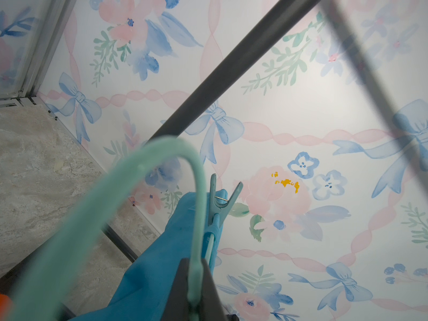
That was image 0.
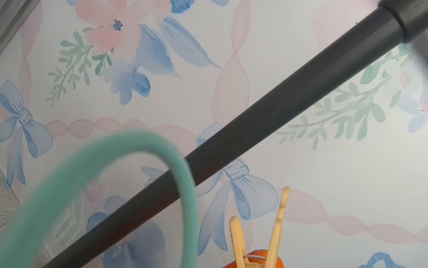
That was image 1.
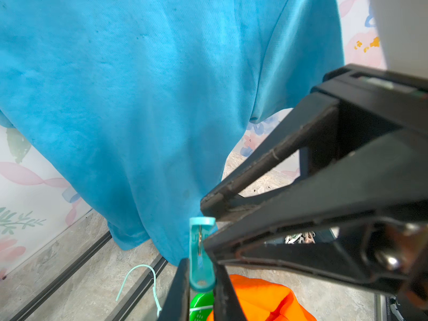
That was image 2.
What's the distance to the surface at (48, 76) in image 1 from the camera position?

Maybe 20.7 in.

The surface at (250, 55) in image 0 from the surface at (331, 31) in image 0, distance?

Somewhere around 11.3 in.

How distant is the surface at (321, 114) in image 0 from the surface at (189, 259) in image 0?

Looks like 16.2 in.

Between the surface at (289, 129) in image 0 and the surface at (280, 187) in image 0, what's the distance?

Approximately 5.4 in.

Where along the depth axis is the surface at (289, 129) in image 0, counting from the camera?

Roughly 16.5 in.

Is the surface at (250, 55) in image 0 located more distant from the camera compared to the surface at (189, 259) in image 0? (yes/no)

Yes

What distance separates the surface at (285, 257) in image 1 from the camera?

The surface at (285, 257) in image 1 sits about 18.4 in away.

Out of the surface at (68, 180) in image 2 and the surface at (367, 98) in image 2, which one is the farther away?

The surface at (68, 180) in image 2 sits farther back.

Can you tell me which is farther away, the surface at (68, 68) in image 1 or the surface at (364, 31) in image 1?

It's the surface at (68, 68) in image 1.

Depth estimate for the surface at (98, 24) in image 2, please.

It's 7.8 in away.

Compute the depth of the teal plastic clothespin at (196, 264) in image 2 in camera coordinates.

Roughly 3.3 in.

